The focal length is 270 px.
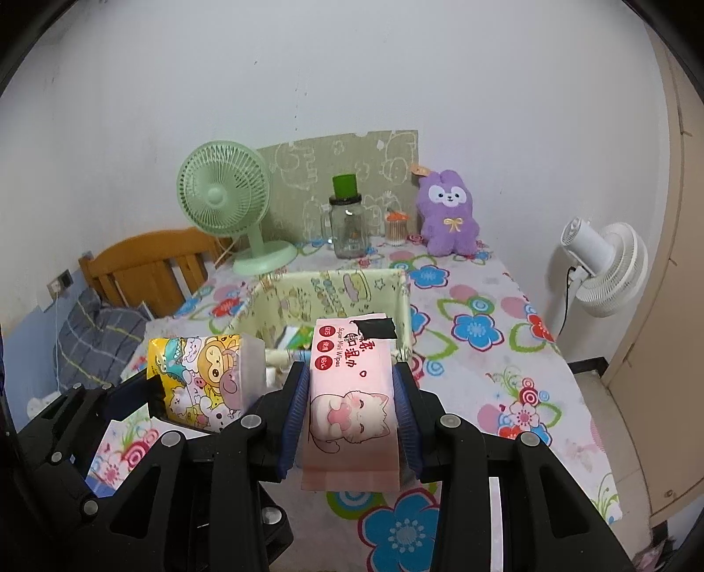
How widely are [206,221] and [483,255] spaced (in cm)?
61.9

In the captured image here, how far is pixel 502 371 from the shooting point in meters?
0.299

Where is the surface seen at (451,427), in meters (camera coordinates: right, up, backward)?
(0.031, -0.038, -0.072)

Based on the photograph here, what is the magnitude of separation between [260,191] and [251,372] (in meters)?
0.465

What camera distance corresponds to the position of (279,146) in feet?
1.998

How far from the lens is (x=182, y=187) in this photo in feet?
1.505

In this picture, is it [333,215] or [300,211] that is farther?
[300,211]

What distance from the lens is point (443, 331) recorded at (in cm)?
37.7

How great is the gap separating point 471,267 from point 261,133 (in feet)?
2.015

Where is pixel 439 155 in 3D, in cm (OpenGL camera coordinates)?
(22.5, 36.7, -58.5)

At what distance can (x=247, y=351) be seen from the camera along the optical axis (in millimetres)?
119

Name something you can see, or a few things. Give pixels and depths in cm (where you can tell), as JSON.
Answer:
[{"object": "white floor fan", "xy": [603, 269]}, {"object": "floral tablecloth", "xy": [484, 361], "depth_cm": 31.7}]

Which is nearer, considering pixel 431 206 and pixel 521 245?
pixel 431 206

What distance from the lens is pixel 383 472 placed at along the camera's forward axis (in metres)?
0.095

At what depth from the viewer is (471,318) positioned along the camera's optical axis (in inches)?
15.39

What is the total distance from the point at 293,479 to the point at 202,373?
18.0 centimetres

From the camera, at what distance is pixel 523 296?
0.420 m

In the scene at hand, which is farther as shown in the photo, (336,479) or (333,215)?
(333,215)
